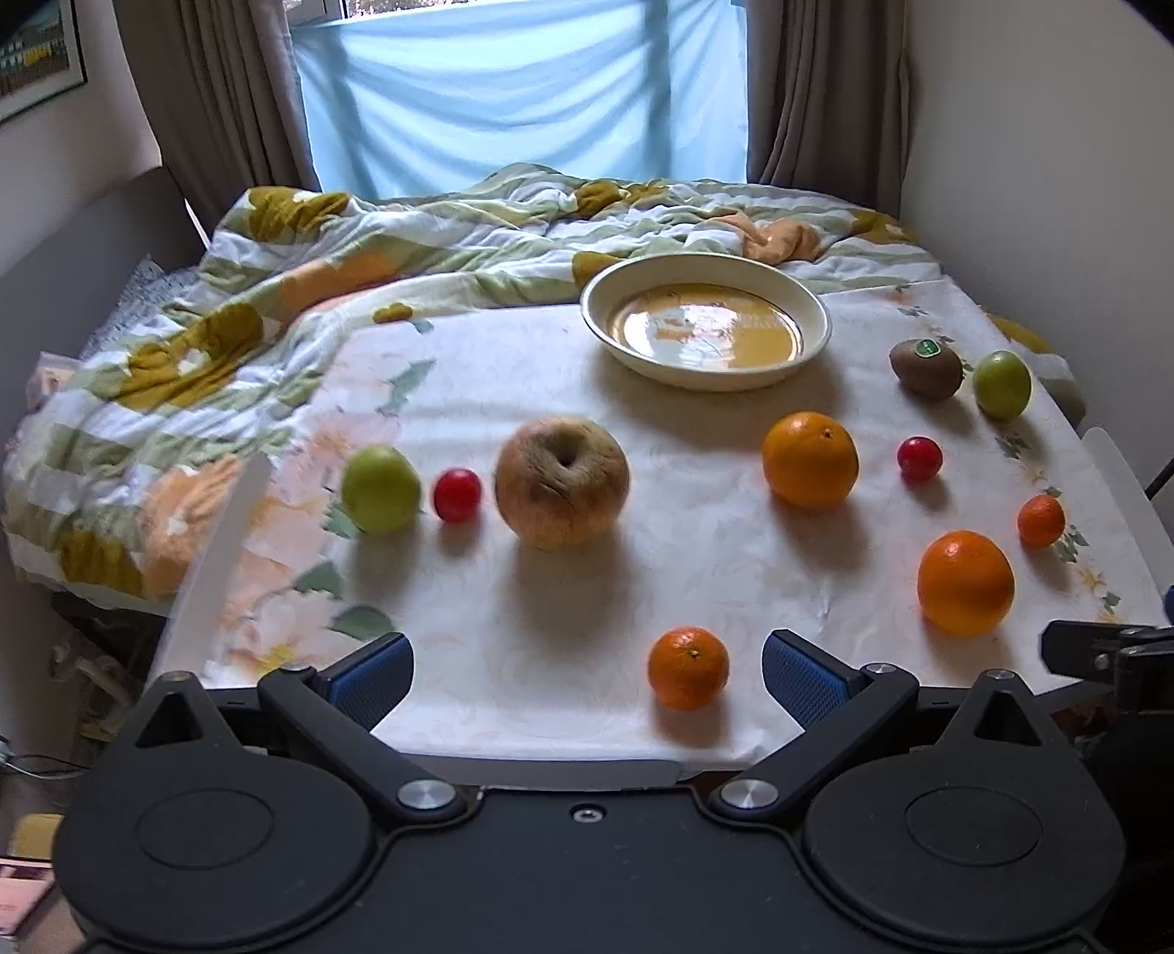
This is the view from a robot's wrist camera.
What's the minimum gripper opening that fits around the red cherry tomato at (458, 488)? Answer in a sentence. I'd say 0.028 m.
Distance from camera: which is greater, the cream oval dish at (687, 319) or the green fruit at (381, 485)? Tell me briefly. Probably the cream oval dish.
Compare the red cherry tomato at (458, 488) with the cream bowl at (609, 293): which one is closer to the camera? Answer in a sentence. Pretty sure it's the red cherry tomato.
